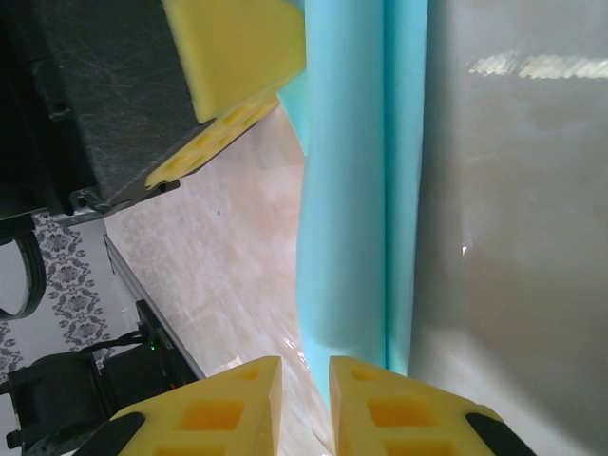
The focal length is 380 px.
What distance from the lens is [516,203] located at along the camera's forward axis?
0.246 ft

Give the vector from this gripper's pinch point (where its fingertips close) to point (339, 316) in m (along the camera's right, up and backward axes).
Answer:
(0.008, 0.013, -0.003)

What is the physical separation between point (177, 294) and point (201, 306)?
0.207 ft

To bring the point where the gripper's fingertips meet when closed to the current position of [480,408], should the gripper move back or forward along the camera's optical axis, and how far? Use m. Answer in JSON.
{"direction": "back", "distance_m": 0.029}

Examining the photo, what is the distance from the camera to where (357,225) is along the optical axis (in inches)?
3.60

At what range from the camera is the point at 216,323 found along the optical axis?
257 mm

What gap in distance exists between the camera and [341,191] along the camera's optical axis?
0.09m

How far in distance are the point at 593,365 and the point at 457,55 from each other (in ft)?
0.22

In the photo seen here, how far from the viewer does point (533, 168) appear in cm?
7.0

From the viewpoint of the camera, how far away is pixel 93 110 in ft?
0.28

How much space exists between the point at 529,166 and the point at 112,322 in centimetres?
74.3

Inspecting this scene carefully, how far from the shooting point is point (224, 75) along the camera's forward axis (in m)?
0.08

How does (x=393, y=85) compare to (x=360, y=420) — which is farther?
(x=393, y=85)

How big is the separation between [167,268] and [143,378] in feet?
0.46

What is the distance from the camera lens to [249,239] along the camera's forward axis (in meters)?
0.18

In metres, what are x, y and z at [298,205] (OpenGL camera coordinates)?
(-0.002, 0.010, -0.137)

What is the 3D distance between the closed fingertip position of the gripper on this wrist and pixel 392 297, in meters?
0.03

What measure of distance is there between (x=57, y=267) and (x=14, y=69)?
0.62 meters

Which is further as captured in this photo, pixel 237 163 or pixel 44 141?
pixel 237 163

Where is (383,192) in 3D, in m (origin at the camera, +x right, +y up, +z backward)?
(0.020, 0.010, -0.093)

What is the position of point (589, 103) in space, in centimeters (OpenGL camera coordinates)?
(4.7, 2.1, -6.1)

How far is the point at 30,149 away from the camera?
0.303ft

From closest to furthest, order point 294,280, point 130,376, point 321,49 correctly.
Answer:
point 321,49 → point 294,280 → point 130,376

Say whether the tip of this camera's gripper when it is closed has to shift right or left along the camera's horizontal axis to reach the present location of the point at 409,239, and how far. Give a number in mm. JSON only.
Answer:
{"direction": "right", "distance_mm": 26}

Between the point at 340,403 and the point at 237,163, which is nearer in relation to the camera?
the point at 340,403

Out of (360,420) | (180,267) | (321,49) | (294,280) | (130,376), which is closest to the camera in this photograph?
(360,420)

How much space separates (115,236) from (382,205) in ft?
1.67
